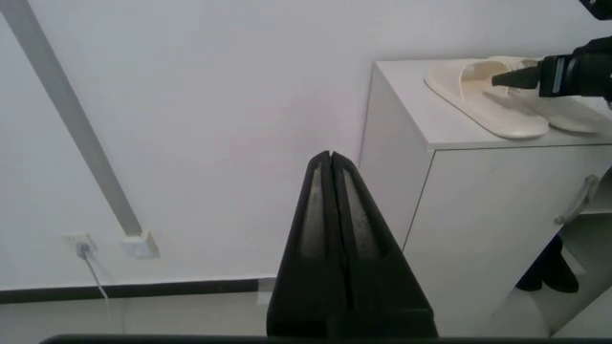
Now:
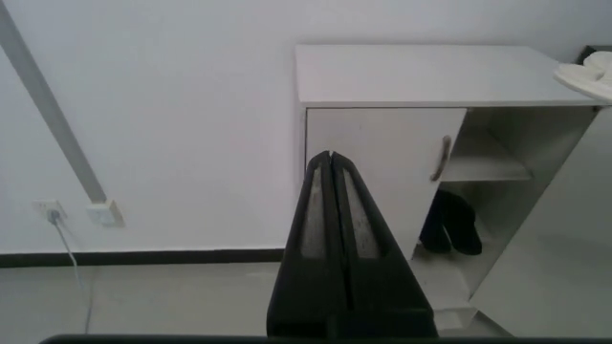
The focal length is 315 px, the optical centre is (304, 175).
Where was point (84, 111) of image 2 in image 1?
[123, 139]
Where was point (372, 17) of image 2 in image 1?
[463, 26]
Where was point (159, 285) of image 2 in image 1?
[197, 318]
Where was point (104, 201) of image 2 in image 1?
[140, 233]
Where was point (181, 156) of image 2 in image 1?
[228, 184]
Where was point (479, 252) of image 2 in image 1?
[576, 290]
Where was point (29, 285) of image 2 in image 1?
[56, 321]
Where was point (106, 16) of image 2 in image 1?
[155, 33]
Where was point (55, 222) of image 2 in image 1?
[85, 255]
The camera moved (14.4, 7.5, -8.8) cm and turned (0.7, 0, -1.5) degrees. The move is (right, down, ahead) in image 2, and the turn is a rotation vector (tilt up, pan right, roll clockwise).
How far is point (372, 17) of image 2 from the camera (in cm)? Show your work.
Match in image 1: (463, 26)
Lens distortion: small
With the camera's turn undone = (463, 26) rotated by (-0.7, 0, 1.5) degrees = (466, 35)
Parallax in x = 466 − 372 = 94 px
Pixels from centre = 466 − 304 = 162 px
Depth = (focal length × move right − pixels from centre × move ahead) ÷ parallax = (315 × 14.4 − 162 × (-8.8)) ÷ 94 = (4536 − (-1425.6)) ÷ 94 = 5961.6 ÷ 94 = 63.4 cm
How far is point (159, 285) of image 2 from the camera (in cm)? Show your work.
Match in image 1: (197, 318)
Lens distortion: small
With the camera's turn undone = (197, 318) rotated by (-0.7, 0, 1.5) degrees = (193, 320)
Parallax in y = 320 − 285 = 35 px
Pixels from centre = 320 − 175 = 145 px
Depth = (focal length × move down − pixels from centre × move ahead) ÷ parallax = (315 × 7.5 − 145 × (-8.8)) ÷ 35 = (2362.5 − (-1276)) ÷ 35 = 3638.5 ÷ 35 = 104.0 cm
